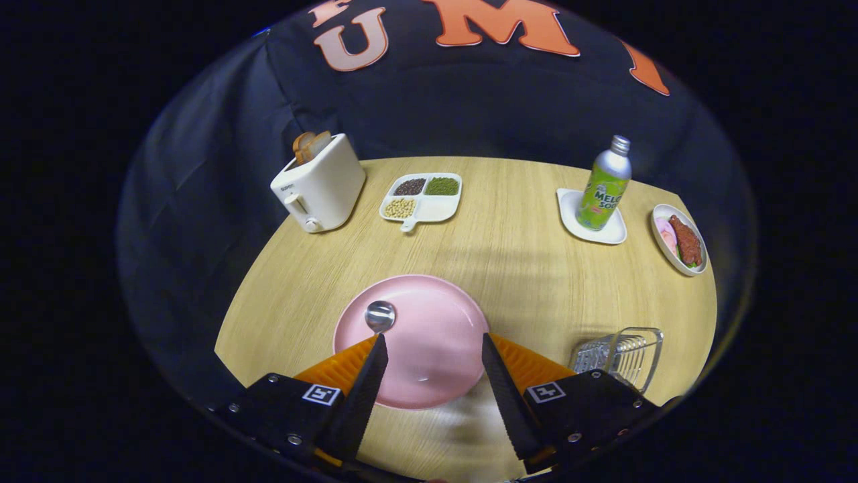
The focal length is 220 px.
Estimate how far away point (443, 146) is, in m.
0.635
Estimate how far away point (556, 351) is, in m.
0.223
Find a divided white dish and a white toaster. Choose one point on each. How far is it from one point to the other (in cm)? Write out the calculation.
Divided white dish: at (422, 196), depth ≈ 43.5 cm
White toaster: at (320, 184), depth ≈ 34.8 cm
Offset in the image plane ≈ 18.4 cm
Depth offset = 43.5 - 34.8 = 8.7 cm
Straight-line distance = √(offset in the image plane² + depth offset²) = √(18.4² + 8.7²) = 20.4 cm
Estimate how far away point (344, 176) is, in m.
0.418
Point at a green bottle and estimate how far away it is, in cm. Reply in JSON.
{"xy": [605, 184], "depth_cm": 23.5}
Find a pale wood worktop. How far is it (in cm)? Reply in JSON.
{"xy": [509, 248], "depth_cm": 33.5}
